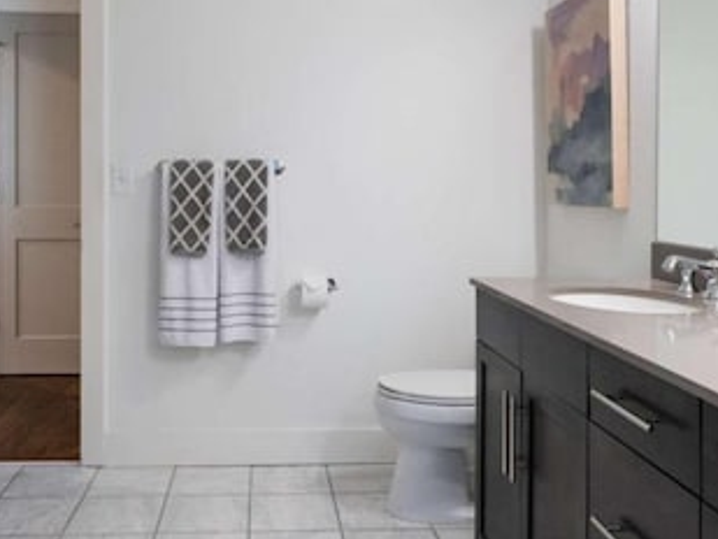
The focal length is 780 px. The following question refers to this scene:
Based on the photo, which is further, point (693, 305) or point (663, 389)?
point (693, 305)

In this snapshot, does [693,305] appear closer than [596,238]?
Yes

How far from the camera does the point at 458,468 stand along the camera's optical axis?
8.59 ft

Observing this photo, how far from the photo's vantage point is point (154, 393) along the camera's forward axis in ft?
9.65

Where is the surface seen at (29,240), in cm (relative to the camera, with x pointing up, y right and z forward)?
(16, -180, 410)

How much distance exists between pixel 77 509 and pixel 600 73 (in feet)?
7.18

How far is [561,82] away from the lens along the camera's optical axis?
9.05 ft

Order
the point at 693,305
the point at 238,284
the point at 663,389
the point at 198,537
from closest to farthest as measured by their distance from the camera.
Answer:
the point at 663,389 < the point at 693,305 < the point at 198,537 < the point at 238,284

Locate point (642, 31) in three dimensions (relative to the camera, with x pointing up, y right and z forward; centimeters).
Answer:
(70, 82, 229)

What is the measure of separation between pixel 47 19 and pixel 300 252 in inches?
85.8

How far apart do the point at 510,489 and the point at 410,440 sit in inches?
24.3

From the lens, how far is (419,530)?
2517 mm

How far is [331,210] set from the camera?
296cm

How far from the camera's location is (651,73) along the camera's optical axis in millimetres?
2257

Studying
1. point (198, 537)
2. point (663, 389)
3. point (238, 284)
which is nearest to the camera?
point (663, 389)

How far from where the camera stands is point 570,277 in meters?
2.81

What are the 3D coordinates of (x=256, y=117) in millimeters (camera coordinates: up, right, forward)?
(576, -389, 2870)

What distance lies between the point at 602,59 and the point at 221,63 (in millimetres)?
1329

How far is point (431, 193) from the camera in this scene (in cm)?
301

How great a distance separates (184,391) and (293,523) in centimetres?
70

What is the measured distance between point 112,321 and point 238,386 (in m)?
0.53

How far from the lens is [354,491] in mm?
2816

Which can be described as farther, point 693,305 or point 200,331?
point 200,331
